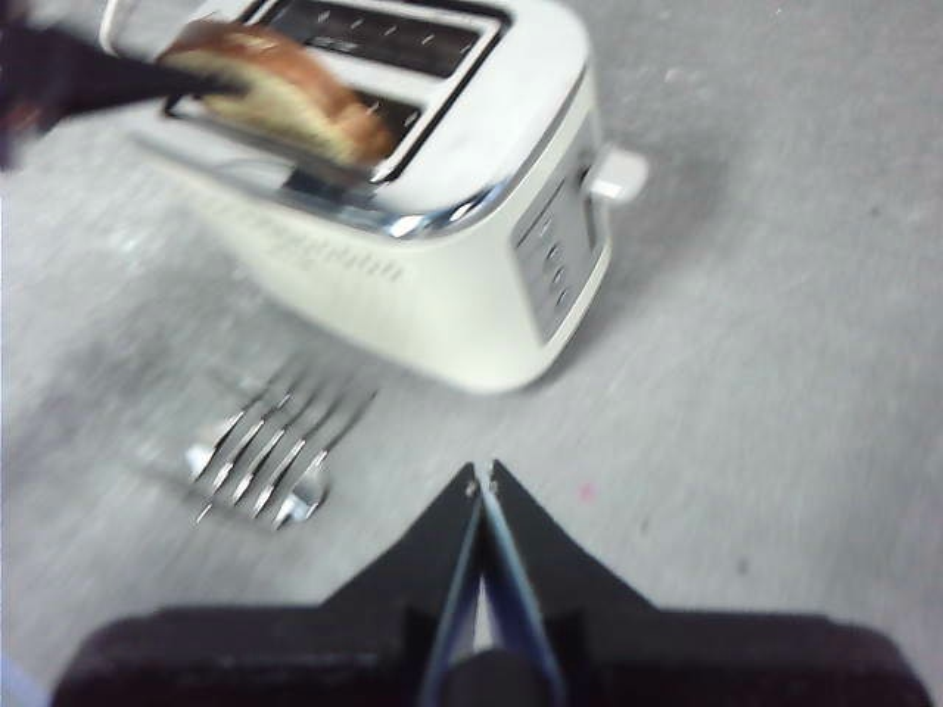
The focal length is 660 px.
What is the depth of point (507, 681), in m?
0.07
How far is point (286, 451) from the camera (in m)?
0.45
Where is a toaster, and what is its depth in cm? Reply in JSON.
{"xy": [453, 257], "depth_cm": 29.1}
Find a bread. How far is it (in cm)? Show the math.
Location: (292, 102)
Edges: (170, 45), (383, 125)
Apparent span = √((383 - 170)² + (125 - 45)²) = 228 px
True span ≈ 10.4 cm
Depth = focal length · true span / apparent span = 660 · 10.4 / 228 = 30.1 cm
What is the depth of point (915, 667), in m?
0.31
